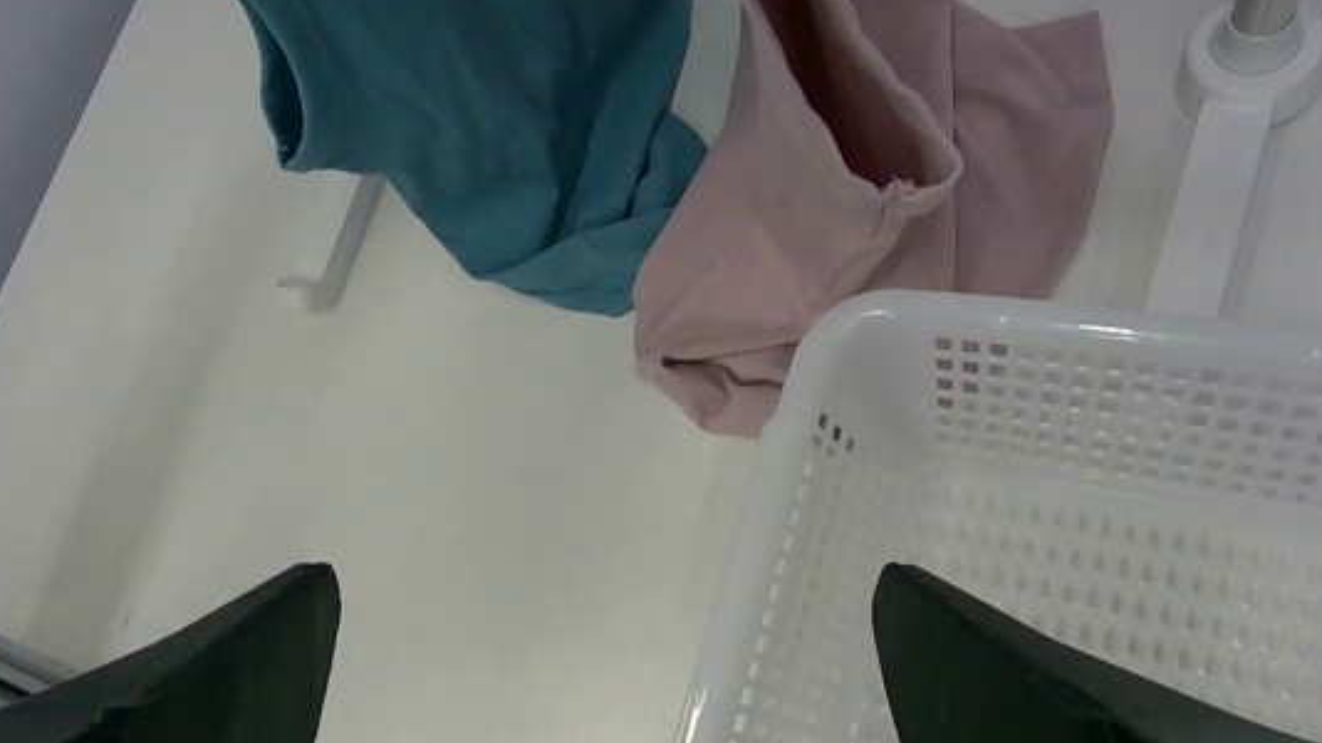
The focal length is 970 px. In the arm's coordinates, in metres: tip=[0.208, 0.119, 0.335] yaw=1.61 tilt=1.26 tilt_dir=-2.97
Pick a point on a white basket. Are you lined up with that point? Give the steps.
White basket: pixel (1167, 489)
Where the gripper would land, going straight down: (892, 737)
Gap right in the picture ≈ 0.126 m
Gap up in the picture ≈ 0.095 m
Picture right, in the arm's axes = (cos(yaw), sin(yaw)) = (cos(1.61), sin(1.61)) = (-0.039, 0.999)
Picture up, in the arm's axes = (-sin(yaw), cos(yaw)) = (-0.999, -0.039)
Move = gap right * picture right + gap up * picture up = 0.126 * (-0.039, 0.999) + 0.095 * (-0.999, -0.039) = (-0.100, 0.122) m
Goal = tip + move = (0.208, 0.119) + (-0.100, 0.122) = (0.108, 0.241) m
Distance to move = sqrt((-0.100)^2 + 0.122^2) = 0.158 m
Lined up (within 0.02 m)? 0.158 >= 0.02, so no
